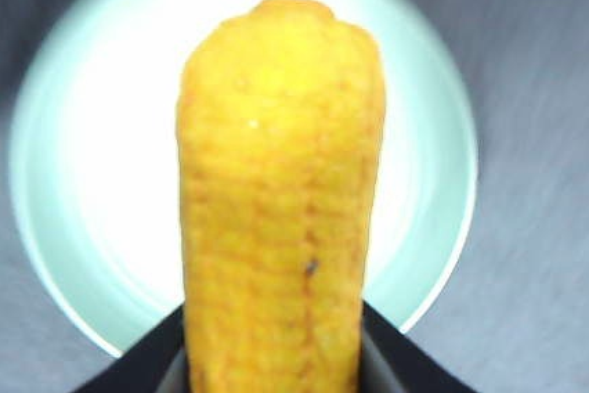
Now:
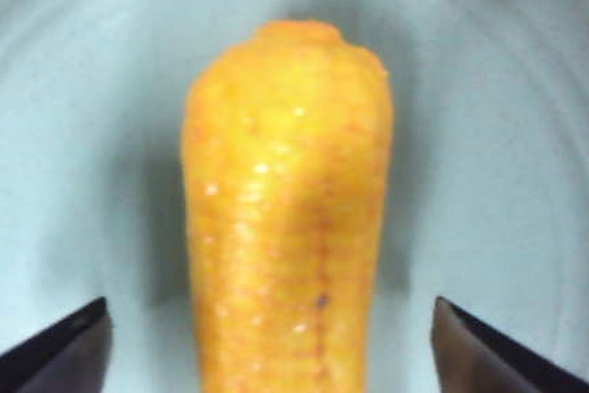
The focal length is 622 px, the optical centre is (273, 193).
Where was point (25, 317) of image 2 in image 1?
[134, 183]
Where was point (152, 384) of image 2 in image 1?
on the gripper
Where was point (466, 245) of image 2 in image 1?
hidden
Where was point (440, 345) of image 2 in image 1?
on the gripper
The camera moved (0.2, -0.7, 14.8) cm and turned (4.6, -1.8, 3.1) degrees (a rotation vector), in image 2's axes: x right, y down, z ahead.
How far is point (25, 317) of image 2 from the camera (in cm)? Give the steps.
Match in image 1: (134, 183)
Lens distortion: small
Corrected for the turn = (134, 183) rotated by (-4.6, 1.8, -3.1) degrees = (155, 240)
Shift in x = 155 − 25 = 130 px
Pixels from centre = 155 − 273 = -118 px
Depth = (focal length × move right − pixels from centre × move ahead) ÷ shift = (622 × 0.2 − (-118) × 14.8) ÷ 130 = (124.4 − (-1746.4)) ÷ 130 = 1870.8 ÷ 130 = 14.4 cm
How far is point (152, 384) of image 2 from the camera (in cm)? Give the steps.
Match in image 1: it moves with the camera, so can't triangulate
Depth ≈ 10.0 cm
